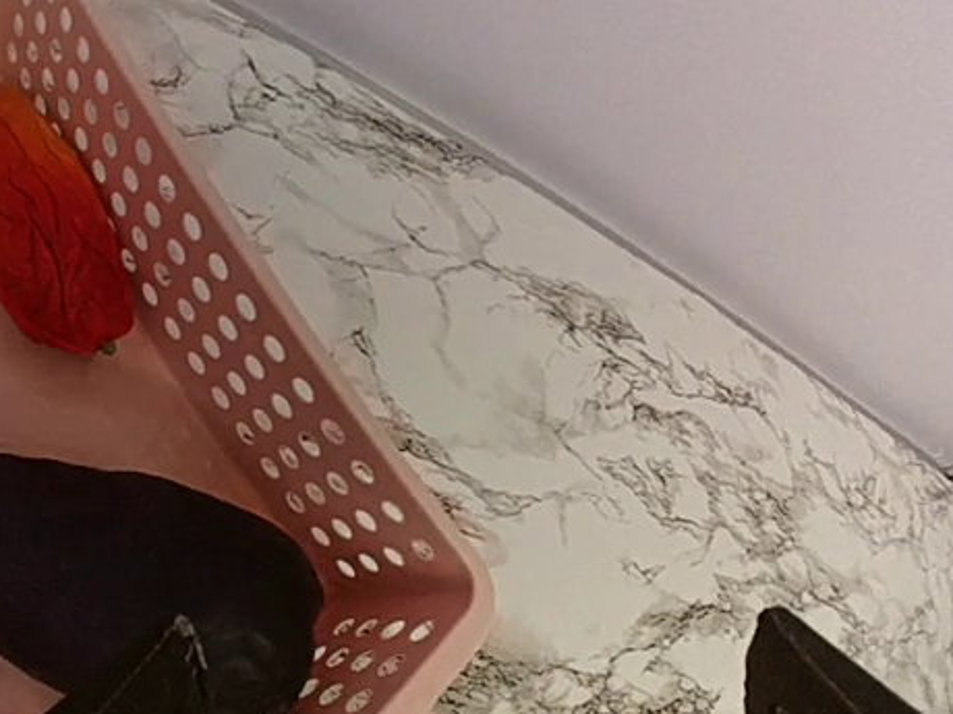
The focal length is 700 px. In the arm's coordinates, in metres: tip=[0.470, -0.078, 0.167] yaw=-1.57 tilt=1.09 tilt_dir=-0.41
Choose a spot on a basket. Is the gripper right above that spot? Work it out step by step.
Basket: at (222, 400)
Where the gripper would land: (256, 651)
Error right in the picture ≈ -0.005 m
Error up in the picture ≈ 0.084 m
Picture right, in the arm's axes = (cos(yaw), sin(yaw)) = (cos(-1.57), sin(-1.57)) = (0.001, -1.000)
Picture up, in the arm's axes = (-sin(yaw), cos(yaw)) = (1.000, 0.001)
Move = error right * picture right + error up * picture up = -0.005 * (0.001, -1.000) + 0.084 * (1.000, 0.001) = (0.084, 0.005) m
Goal = tip + move = (0.470, -0.078) + (0.084, 0.005) = (0.554, -0.073) m
Length of the move = sqrt(0.084^2 + 0.005^2) = 0.084 m
Lined up (within 0.02 m)? 0.084 >= 0.02, so no
